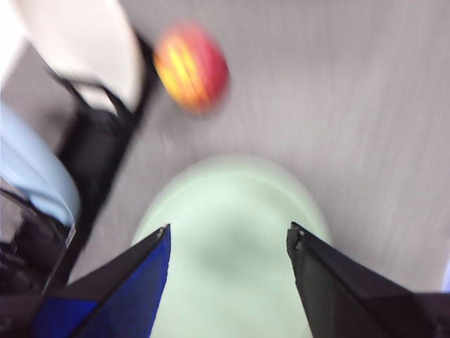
Q: How far does the hand need to go straight ahead to be even with the green plate at <231, 239>, in millimeters? A rough figure will do.
A: 155 millimeters
Q: I need the distance between the fingertips and the apple at <191, 66>. Report lengths in millimeters. A rough figure will do.
A: 242 millimeters
Q: Could you tell me the side and height adjustment to line the gripper up with the green plate at <231, 239>, in millimeters? A rough figure will do.
A: 1 millimeter to the right, 103 millimeters down
